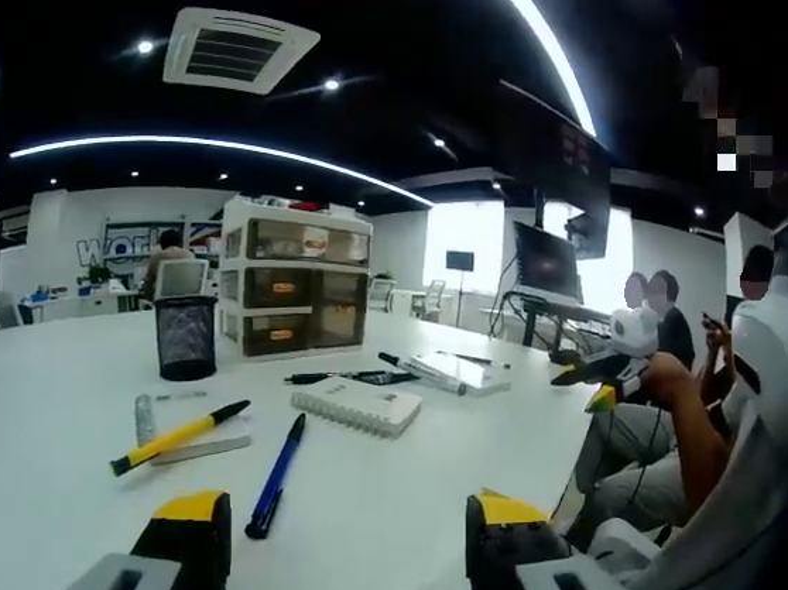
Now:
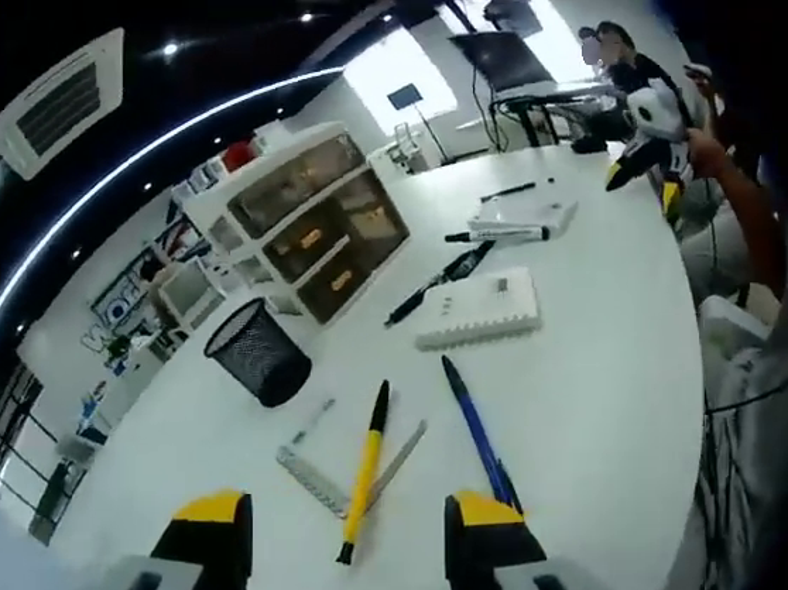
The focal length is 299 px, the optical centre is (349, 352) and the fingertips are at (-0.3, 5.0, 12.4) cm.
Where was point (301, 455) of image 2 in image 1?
[153, 406]
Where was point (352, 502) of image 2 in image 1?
[151, 443]
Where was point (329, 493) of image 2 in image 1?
[145, 432]
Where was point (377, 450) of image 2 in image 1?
[204, 429]
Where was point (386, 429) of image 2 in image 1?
[223, 424]
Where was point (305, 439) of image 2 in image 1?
[165, 401]
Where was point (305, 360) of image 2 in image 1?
[212, 368]
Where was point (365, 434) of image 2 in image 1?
[205, 420]
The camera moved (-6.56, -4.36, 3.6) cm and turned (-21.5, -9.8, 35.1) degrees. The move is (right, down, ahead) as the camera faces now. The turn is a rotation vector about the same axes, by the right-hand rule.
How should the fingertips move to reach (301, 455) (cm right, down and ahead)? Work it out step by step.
Same point in image 1: (153, 406)
Lens distortion: too large to triangulate
Depth by eye ≈ 23.8 cm
Right of the camera ≈ -4.0 cm
Down from the camera ≈ 8.6 cm
Offset = (right, down, depth) − fingertips = (-4.0, 8.6, 23.8) − (-0.3, 5.0, 12.4) = (-3.7, 3.6, 11.4) cm
Would the fingertips close on that exact spot? no
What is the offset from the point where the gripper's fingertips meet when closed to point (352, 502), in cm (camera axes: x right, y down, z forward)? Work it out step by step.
Same point in image 1: (151, 443)
Lens distortion: too large to triangulate
Depth by eye ≈ 17.1 cm
Right of the camera ≈ 0.2 cm
Down from the camera ≈ 9.4 cm
Offset = (right, down, depth) − fingertips = (0.2, 9.4, 17.1) − (-0.3, 5.0, 12.4) = (0.5, 4.4, 4.7) cm
Would the fingertips close on that exact spot? no
